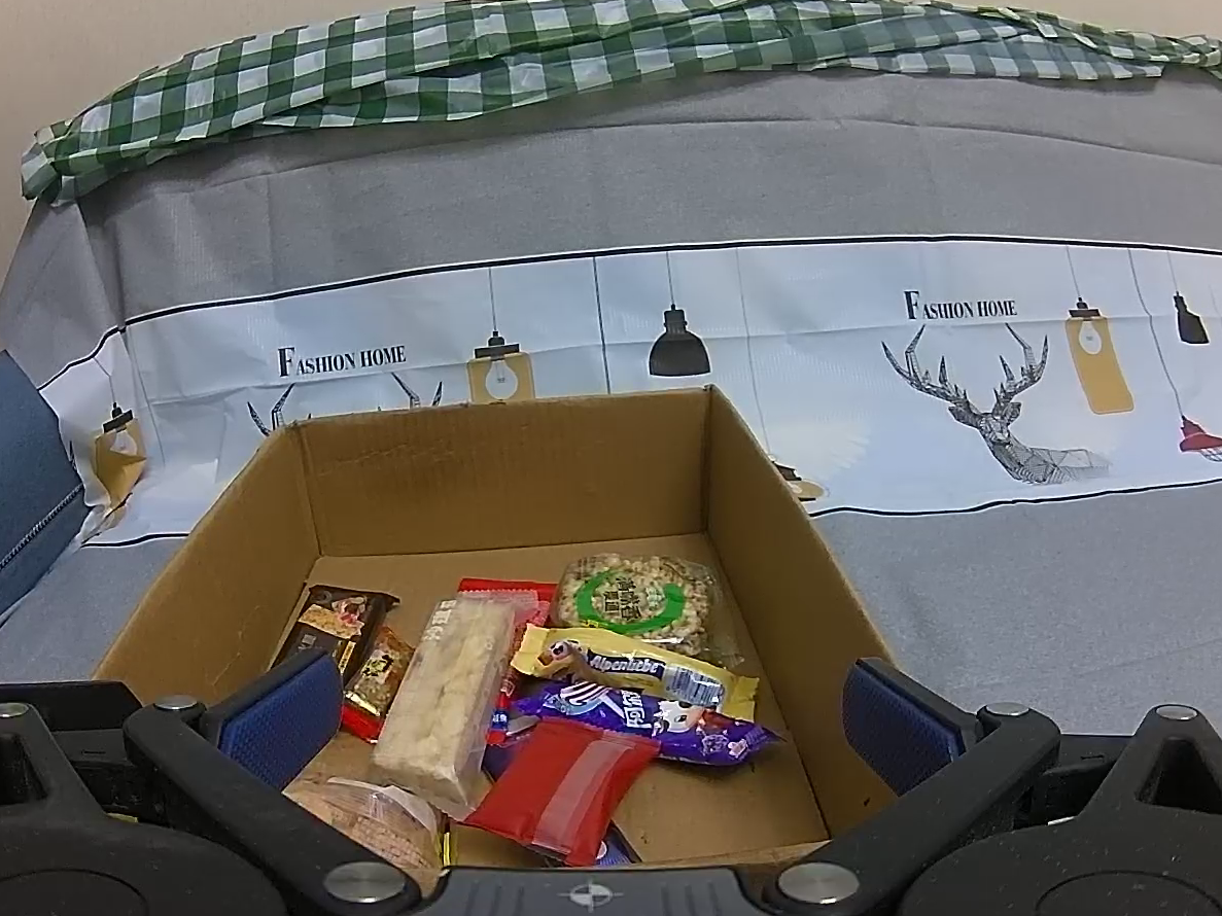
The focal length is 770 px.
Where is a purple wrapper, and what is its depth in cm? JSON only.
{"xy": [694, 734], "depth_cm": 31.6}
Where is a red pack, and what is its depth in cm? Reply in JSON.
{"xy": [557, 799], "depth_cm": 26.3}
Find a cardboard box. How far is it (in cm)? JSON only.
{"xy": [396, 501], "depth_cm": 48.3}
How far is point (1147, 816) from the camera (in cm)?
5.7
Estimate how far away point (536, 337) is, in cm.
71.9
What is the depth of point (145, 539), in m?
0.633
